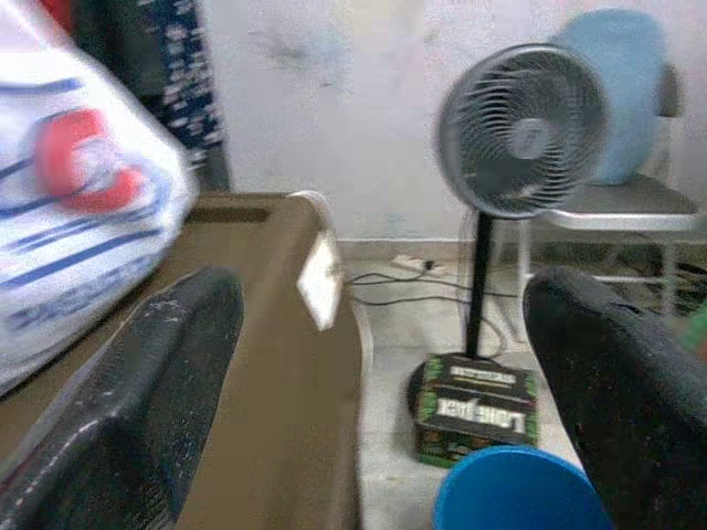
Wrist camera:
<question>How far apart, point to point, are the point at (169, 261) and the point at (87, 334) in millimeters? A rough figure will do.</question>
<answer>93 millimeters</answer>
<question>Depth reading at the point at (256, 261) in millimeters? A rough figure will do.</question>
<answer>326 millimeters</answer>
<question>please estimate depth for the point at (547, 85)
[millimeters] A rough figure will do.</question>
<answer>652 millimeters</answer>
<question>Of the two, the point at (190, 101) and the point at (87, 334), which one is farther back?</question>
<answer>The point at (190, 101)</answer>
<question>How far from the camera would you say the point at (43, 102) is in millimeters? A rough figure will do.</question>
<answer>232 millimeters</answer>
